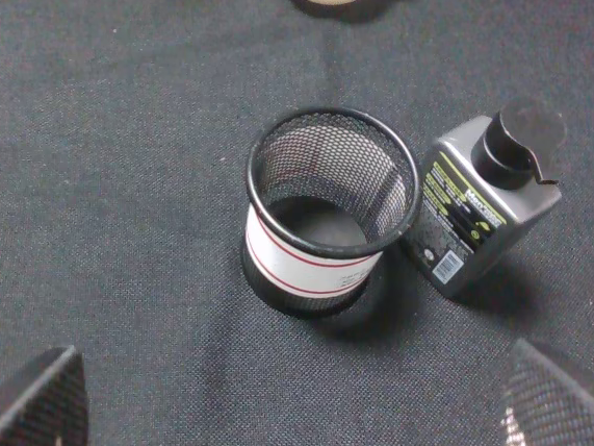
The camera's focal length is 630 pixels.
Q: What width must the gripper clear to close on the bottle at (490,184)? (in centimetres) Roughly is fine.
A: About 6 centimetres.
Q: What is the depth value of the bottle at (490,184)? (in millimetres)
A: It's roughly 315 millimetres from the lens.
